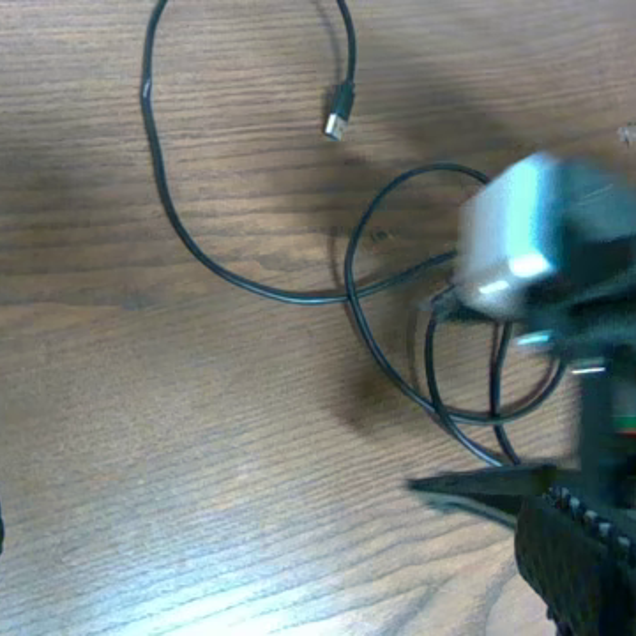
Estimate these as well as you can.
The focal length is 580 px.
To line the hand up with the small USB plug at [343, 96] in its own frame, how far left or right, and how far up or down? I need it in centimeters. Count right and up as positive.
+4.9, +4.0
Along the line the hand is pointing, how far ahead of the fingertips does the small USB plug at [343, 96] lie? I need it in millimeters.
306
